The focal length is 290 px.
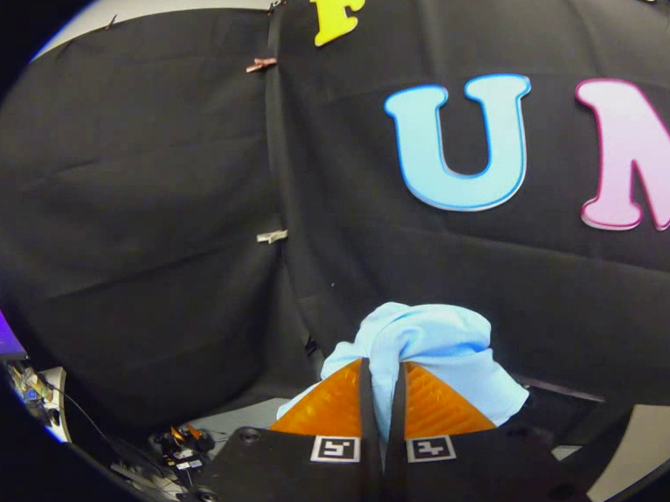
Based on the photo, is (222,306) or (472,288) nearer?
(472,288)

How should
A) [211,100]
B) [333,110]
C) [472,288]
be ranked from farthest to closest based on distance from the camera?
[211,100], [333,110], [472,288]

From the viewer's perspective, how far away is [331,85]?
710 millimetres

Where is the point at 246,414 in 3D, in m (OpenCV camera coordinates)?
(-0.500, 0.951, 1.200)

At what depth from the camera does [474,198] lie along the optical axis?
53.1 cm

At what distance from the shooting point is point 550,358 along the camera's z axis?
491 mm

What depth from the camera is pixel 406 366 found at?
0.421ft

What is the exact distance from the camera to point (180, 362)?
91.0 centimetres

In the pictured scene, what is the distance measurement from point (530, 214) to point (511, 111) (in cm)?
23.6

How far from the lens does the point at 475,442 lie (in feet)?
0.186

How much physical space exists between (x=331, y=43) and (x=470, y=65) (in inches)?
18.69

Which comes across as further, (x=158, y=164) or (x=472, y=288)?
(x=158, y=164)

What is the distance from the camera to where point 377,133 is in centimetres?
65.5

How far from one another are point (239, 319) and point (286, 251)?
350 mm

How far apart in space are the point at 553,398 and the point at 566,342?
0.757 ft

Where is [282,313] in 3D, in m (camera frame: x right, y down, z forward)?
(-0.221, 0.293, 1.139)

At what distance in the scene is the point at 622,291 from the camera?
332mm
